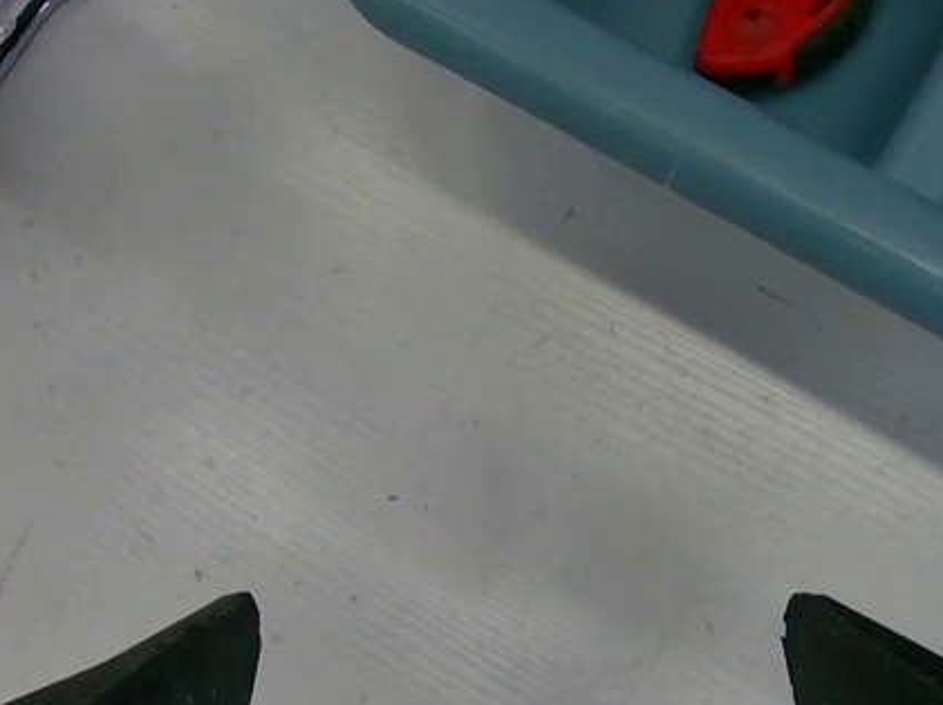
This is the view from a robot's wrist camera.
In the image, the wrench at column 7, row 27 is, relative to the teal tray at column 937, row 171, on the left.
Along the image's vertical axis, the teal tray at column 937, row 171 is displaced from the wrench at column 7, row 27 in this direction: down.
